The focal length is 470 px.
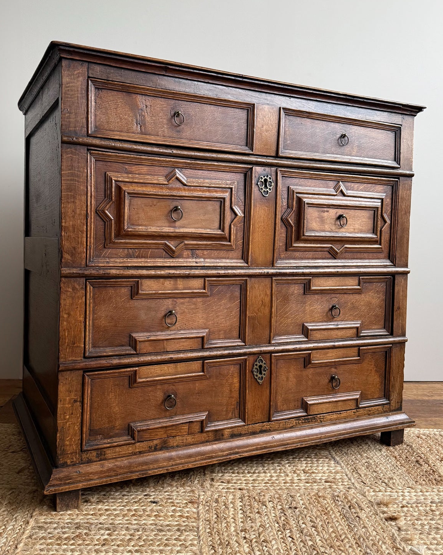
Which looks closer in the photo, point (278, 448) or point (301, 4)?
point (278, 448)

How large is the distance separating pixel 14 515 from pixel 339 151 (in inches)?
56.5

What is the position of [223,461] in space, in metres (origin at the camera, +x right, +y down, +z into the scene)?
(0.01, 0.57, 1.48)

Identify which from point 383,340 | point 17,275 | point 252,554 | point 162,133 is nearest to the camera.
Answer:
point 252,554

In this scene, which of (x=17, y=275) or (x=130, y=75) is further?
(x=17, y=275)

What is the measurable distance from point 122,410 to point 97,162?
0.68m

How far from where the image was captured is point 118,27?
2075mm

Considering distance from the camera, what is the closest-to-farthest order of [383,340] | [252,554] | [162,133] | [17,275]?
[252,554]
[162,133]
[383,340]
[17,275]

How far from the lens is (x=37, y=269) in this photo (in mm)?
1508

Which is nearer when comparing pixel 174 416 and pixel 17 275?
pixel 174 416

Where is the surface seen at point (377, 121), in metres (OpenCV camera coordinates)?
(0.54, -0.54, 1.64)

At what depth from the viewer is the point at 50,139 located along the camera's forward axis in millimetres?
1317

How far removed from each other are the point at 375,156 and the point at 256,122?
0.49 m

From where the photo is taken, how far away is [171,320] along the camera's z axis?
4.46 feet

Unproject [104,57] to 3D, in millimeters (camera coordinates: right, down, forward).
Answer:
(-302, -567, 1192)

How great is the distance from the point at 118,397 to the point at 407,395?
153 centimetres

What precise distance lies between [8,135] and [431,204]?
207 centimetres

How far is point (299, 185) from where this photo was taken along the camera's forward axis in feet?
5.00

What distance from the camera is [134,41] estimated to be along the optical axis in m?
2.10

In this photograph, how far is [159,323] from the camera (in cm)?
135

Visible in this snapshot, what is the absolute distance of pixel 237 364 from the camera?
147 centimetres

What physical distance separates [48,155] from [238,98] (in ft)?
1.92

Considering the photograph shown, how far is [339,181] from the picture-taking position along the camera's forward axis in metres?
1.60
